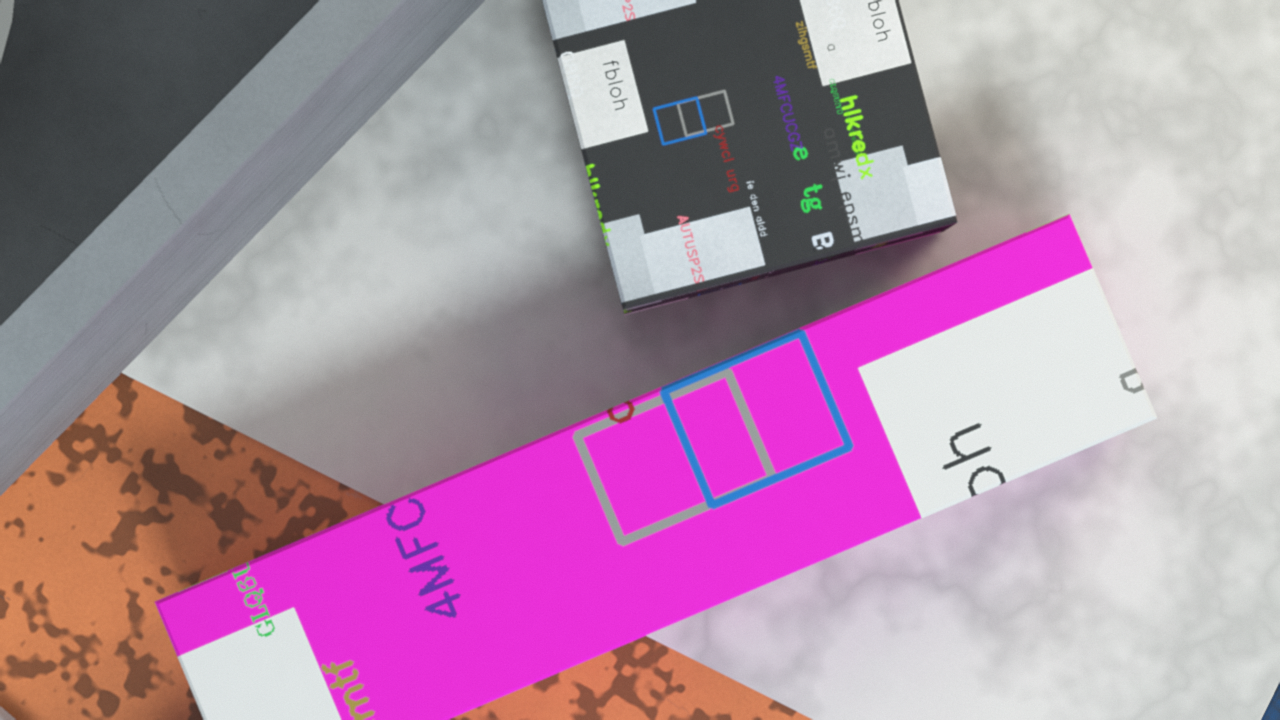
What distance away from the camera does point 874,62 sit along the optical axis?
56.2 cm

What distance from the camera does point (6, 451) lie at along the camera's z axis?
21.74 inches

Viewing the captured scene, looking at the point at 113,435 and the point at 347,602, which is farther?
the point at 113,435

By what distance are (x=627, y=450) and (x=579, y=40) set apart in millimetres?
87

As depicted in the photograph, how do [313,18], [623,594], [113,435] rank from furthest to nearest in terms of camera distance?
[113,435] → [623,594] → [313,18]

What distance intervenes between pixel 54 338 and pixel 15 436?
4.2 centimetres

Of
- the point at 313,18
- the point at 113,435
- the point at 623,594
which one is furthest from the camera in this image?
the point at 113,435

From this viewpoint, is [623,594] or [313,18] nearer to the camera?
[313,18]

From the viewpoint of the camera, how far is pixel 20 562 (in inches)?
23.16

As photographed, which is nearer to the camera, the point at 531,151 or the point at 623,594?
the point at 623,594

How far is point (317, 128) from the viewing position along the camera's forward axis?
0.549 meters

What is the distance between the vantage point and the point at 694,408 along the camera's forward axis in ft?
1.812

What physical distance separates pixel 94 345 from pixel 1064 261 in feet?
0.656

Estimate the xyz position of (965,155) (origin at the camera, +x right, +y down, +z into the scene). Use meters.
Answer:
(0.072, -0.045, 0.590)

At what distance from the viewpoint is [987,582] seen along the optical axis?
588mm

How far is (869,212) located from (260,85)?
0.132 meters

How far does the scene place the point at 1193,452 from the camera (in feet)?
1.930

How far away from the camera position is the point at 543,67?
59.1 centimetres

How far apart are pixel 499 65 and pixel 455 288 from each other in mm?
50

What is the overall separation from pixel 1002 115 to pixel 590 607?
0.144 meters

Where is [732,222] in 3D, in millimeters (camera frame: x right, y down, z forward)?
(20, -29, 561)

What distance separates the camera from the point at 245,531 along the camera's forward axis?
1.930 feet

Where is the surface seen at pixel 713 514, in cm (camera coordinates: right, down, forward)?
(1.5, 3.2, 55.2)
